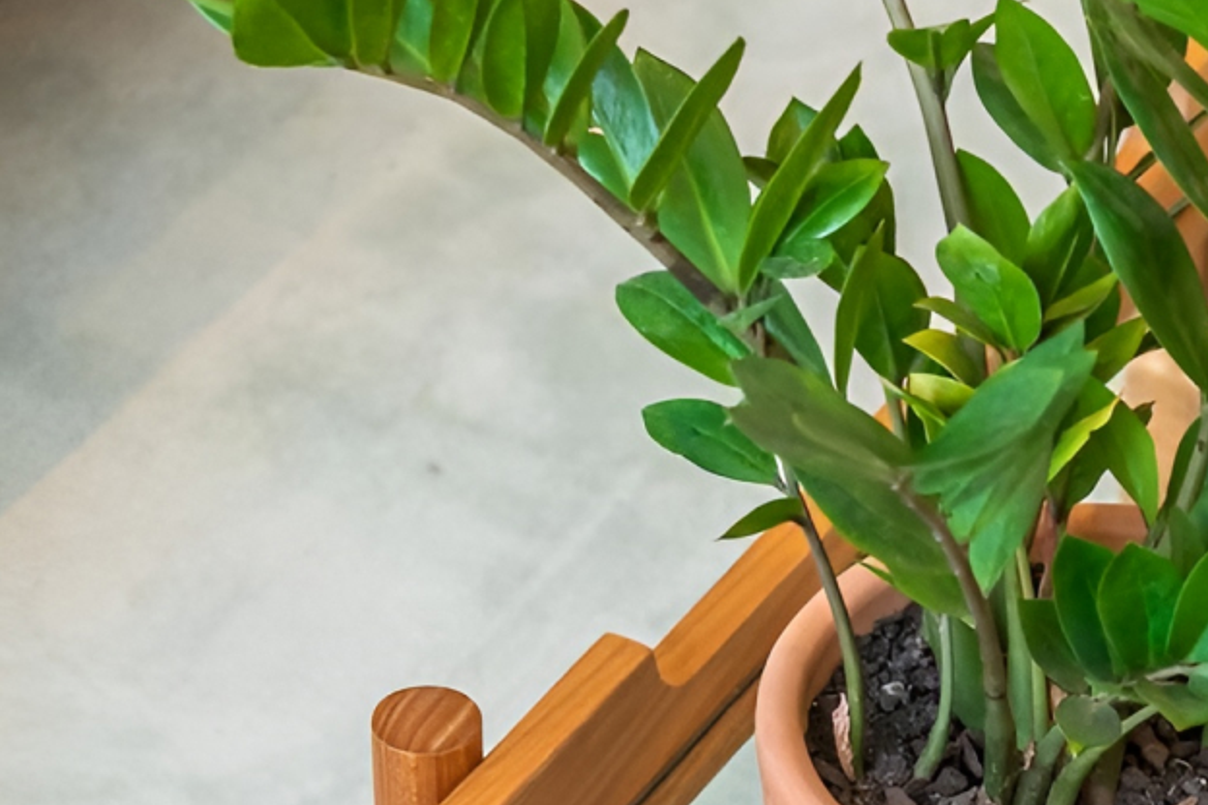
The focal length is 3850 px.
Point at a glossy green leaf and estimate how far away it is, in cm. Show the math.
Pixel: (1003, 451)
Edges: (970, 567), (1061, 333)
Size in pixels = sqrt((1061 - 970)^2 + (567 - 333)^2) = 251 px
Real size ≈ 6.2 cm
Distance from the camera = focal length * real size / size in pixels = 3850 * 6.2 / 251 = 95.1 cm
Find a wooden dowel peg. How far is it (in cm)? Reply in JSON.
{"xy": [421, 757], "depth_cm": 133.5}
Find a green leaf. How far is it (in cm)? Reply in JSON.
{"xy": [1162, 120], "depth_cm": 99.1}
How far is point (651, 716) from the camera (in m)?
1.38
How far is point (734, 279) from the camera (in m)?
1.05
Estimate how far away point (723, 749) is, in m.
1.42
